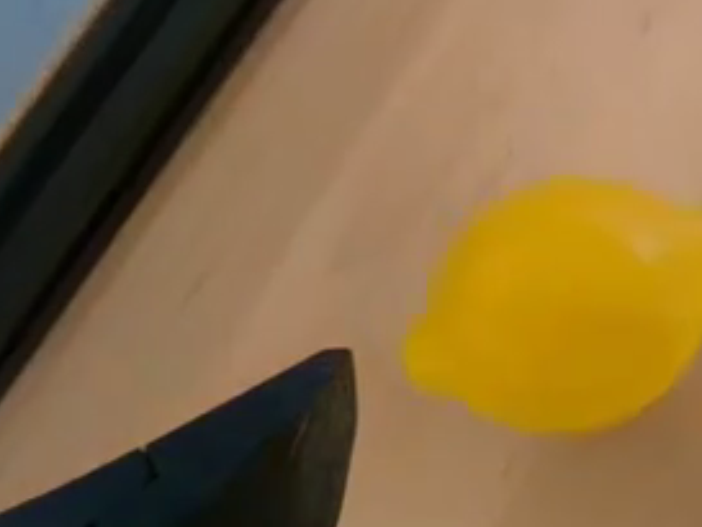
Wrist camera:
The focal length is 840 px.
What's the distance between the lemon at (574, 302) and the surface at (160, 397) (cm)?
Roughly 9.1 cm in a straight line.
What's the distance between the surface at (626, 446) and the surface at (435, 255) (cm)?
Roughly 5.4 cm in a straight line.
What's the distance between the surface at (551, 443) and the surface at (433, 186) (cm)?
Roughly 5.8 cm in a straight line.
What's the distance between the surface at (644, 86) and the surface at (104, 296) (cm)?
Roughly 12.1 cm in a straight line.
